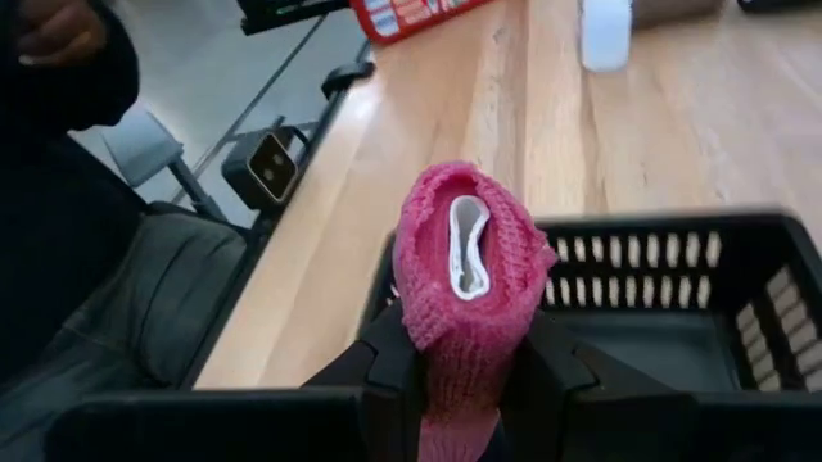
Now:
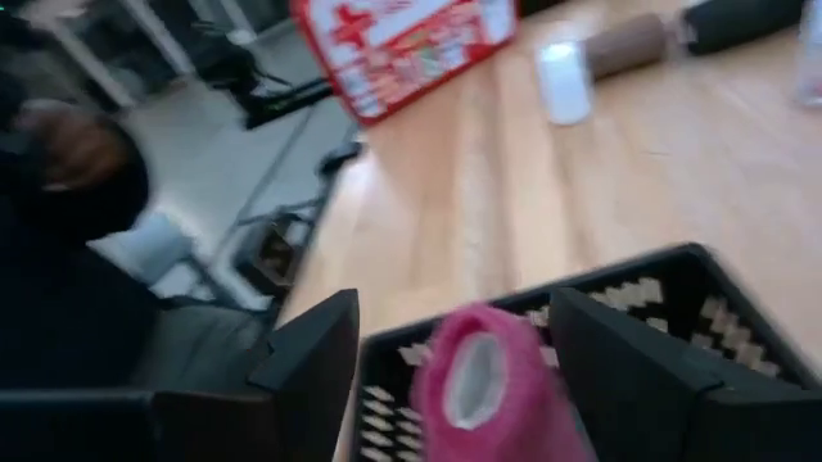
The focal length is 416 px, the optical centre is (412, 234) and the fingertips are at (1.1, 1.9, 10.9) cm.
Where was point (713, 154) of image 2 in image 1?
[753, 122]
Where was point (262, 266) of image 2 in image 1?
[258, 177]
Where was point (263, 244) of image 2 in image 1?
[259, 155]
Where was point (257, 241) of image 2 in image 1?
[253, 151]
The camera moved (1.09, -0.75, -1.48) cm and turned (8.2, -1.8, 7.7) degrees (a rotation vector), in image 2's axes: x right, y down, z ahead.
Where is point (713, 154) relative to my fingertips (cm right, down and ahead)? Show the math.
In image 1: (753, 122)
Lens distortion: small
Without the rotation = (753, 122) rotated by (-8.2, 1.8, -7.7) degrees = (749, 137)
Shift in x = 749 - 713 = 36 px
Pixels from centre = 749 - 412 = 337 px
Depth = (focal length * move right - pixels from centre * move ahead) / shift = (416 * 1.09 - 337 * (-1.48)) / 36 = (453.44 - (-498.76)) / 36 = 952.2 / 36 = 26.5 cm
Right of the camera: about 19.5 cm
Down from the camera: about -5.1 cm
Offset = (right, down, depth) - fingertips = (19.5, -5.1, 26.5) - (1.1, 1.9, 10.9) = (18.4, -7.0, 15.6) cm
Between the fingers? no
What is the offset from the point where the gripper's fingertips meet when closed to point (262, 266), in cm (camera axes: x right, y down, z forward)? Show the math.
In image 1: (258, 177)
Lens distortion: small
Without the rotation = (258, 177) rotated by (-8.2, 1.8, -7.7) degrees = (271, 257)
Shift in x = 271 - 262 = 9 px, too small to triangulate
Depth by eye: about 32.8 cm
Right of the camera = (x - centre x) * depth / focal length = (262 - 412) * 32.8 / 416 = -11.8 cm
Down from the camera = (y - centre y) * depth / focal length = (266 - 234) * 32.8 / 416 = 2.5 cm
Offset = (right, down, depth) - fingertips = (-11.8, 2.5, 32.8) - (1.1, 1.9, 10.9) = (-12.9, 0.6, 21.9) cm
Between the fingers? no
